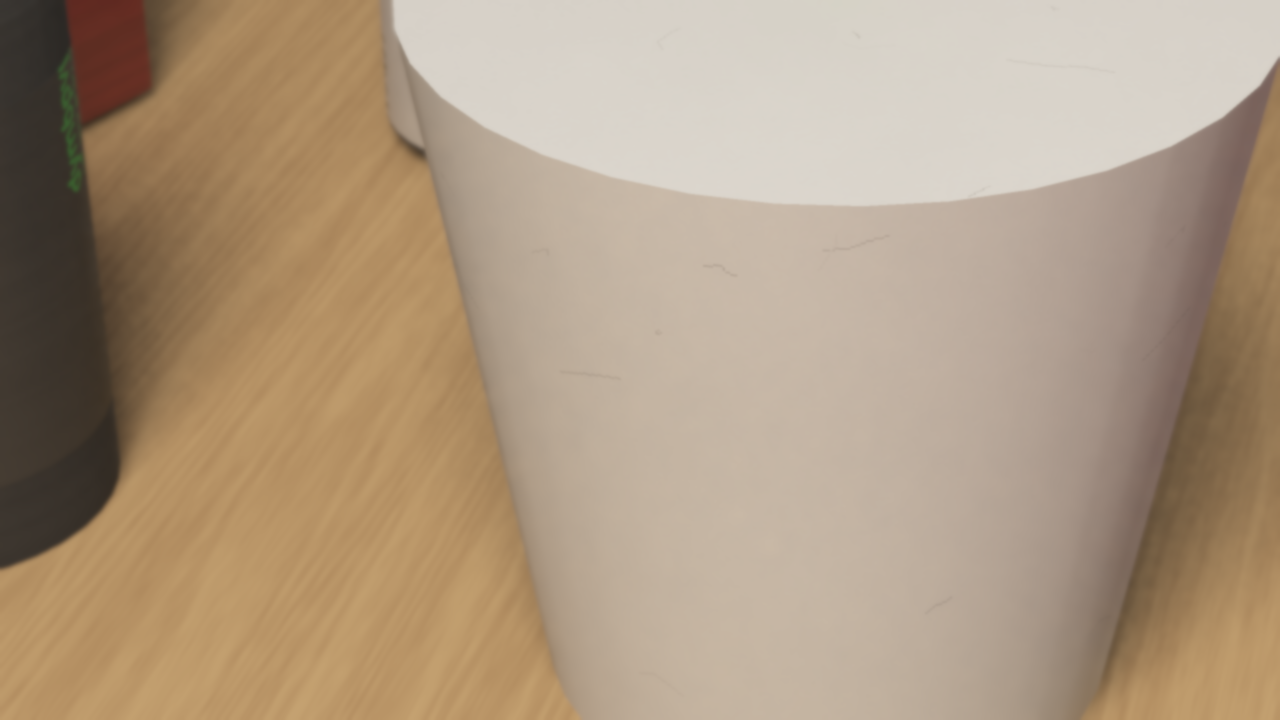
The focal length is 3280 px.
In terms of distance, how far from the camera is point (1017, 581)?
1.436 feet

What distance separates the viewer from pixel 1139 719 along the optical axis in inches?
18.76

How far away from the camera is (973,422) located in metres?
0.414

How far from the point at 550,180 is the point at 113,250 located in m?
0.213

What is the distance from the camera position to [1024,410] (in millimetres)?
416

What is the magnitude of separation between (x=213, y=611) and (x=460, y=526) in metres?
0.043

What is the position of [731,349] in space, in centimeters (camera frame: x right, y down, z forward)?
(1.1, -0.1, 40.6)

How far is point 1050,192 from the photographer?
393mm

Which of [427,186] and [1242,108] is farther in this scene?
[427,186]

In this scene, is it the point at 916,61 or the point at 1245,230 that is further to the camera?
the point at 1245,230

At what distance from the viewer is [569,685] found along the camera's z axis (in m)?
0.477

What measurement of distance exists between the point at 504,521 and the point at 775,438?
11.6 centimetres

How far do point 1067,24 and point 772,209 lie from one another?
0.061m

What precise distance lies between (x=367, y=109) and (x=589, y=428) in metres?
0.228

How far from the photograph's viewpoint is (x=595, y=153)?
40.0cm

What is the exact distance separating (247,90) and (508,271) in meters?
0.241

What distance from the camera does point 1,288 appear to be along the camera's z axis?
19.28 inches

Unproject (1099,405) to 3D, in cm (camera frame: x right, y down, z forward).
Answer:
(5.9, 0.6, 42.4)

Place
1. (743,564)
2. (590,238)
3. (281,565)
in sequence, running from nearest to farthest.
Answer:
(590,238)
(743,564)
(281,565)

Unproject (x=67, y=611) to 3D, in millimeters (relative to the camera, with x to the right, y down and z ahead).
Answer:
(-88, 39, 503)

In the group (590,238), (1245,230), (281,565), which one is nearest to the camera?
(590,238)

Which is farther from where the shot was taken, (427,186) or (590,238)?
(427,186)

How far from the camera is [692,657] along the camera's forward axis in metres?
0.446
